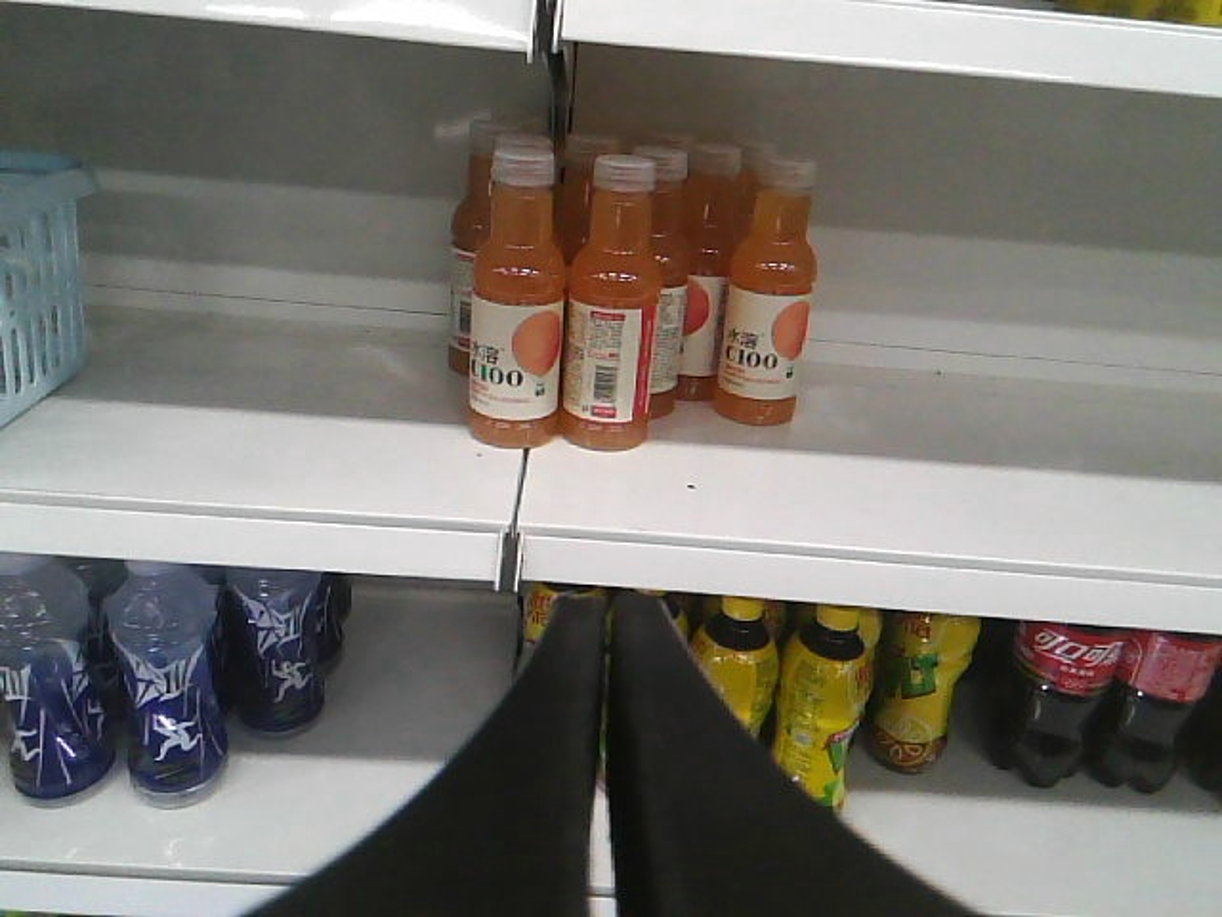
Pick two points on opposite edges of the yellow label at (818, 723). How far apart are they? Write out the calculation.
Physical size ≈ 5.4 cm
Edges: (778, 716), (853, 729)
Size in pixels = sqrt((853 - 778)^2 + (729 - 716)^2) = 76 px
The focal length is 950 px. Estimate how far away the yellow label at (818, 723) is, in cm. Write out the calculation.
Depth = focal length * physical size / size in pixels = 950 * 5.4 / 76 = 67.5 cm
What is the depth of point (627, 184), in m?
0.60
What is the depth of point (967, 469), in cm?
69.0
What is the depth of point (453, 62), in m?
0.77
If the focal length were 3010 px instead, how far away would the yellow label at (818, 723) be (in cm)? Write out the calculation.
Depth = focal length * physical size / size in pixels = 3010 * 5.4 / 76 = 213.9 cm
